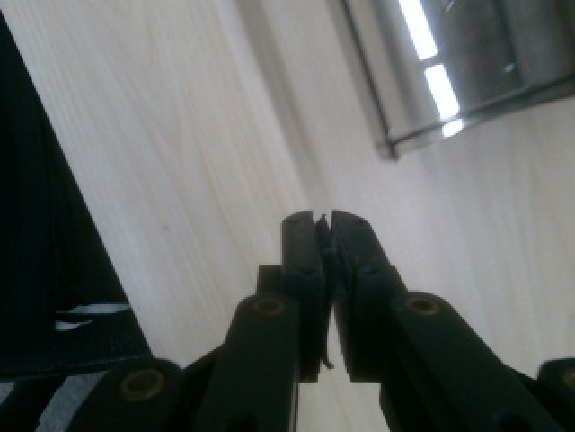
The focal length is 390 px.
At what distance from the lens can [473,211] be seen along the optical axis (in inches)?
9.16

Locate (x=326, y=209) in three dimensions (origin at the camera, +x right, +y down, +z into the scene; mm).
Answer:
(22, -4, 228)

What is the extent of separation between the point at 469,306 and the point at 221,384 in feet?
0.75

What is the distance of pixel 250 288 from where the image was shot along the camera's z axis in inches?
9.19

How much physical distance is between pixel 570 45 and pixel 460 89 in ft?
0.21

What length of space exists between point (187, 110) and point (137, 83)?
0.100 feet

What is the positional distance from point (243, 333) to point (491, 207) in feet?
0.70

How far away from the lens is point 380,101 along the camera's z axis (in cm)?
22.0

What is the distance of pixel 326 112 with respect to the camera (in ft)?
0.72

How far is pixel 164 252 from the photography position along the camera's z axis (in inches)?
8.99

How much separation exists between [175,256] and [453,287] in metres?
0.17

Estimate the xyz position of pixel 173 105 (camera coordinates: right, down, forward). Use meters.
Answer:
(-0.063, -0.061, 0.215)

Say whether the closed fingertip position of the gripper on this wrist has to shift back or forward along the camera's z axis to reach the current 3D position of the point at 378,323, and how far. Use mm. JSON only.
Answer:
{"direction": "back", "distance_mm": 37}

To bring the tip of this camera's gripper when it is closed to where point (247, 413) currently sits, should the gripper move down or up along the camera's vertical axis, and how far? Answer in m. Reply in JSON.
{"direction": "down", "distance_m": 0.018}

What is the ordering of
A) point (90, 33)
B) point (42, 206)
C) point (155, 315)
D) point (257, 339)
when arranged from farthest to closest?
point (42, 206)
point (155, 315)
point (90, 33)
point (257, 339)

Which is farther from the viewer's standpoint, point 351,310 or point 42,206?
point 42,206

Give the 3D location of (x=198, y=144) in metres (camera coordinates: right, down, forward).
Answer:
(-0.050, -0.040, 0.219)

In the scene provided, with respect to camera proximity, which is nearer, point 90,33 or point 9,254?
point 90,33

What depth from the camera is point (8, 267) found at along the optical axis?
0.30m

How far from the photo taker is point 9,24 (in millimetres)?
205

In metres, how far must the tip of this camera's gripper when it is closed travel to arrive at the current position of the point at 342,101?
0.13

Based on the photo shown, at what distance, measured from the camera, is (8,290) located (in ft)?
1.00

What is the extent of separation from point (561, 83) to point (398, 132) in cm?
9.8

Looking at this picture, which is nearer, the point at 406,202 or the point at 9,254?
the point at 406,202

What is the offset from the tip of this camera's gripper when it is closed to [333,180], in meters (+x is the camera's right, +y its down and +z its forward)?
(0.018, -0.027, 0.113)

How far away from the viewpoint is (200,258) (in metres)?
0.23

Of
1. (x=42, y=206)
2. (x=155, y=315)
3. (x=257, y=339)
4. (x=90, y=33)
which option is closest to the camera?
(x=257, y=339)
